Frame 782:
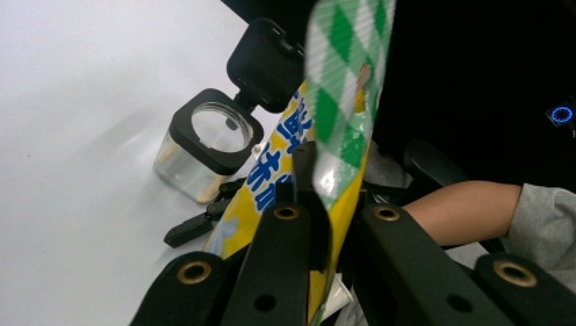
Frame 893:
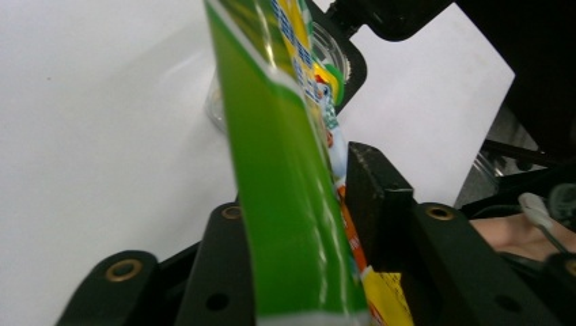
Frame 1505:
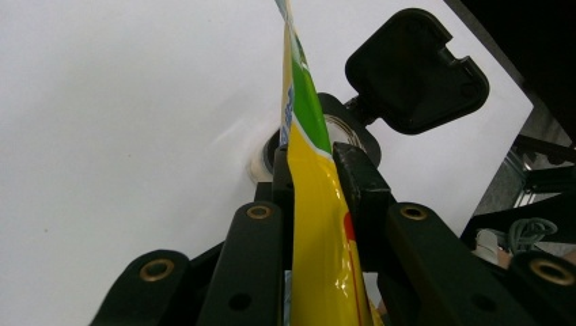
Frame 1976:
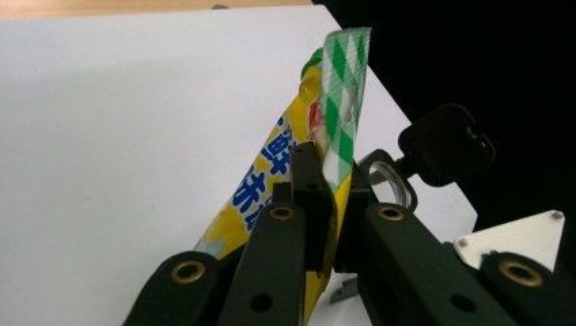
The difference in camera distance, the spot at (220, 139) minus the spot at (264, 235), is 9.3 in.
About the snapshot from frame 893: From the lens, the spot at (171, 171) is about 8.1 in away.
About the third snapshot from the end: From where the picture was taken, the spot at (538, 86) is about 43.5 in away.
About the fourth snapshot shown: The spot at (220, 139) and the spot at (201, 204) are 2.9 in apart.
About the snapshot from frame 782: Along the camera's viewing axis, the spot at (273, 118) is 17.2 in out.
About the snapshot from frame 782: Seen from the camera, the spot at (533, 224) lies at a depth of 14.4 in.
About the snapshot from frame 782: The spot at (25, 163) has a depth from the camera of 9.6 in.
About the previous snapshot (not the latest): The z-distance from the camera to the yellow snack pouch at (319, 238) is 3.0 in.
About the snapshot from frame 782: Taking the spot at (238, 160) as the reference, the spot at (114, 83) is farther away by 2.5 in.
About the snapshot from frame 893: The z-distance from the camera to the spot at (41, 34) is 7.6 in.
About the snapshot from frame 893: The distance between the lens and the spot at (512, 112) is 50.2 in.
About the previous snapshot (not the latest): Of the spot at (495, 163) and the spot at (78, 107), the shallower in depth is the spot at (78, 107).
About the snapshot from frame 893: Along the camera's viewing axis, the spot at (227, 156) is 8.8 in out.
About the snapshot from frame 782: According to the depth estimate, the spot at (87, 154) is 10.8 in from the camera.
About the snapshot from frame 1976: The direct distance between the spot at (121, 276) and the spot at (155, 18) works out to 10.5 in.
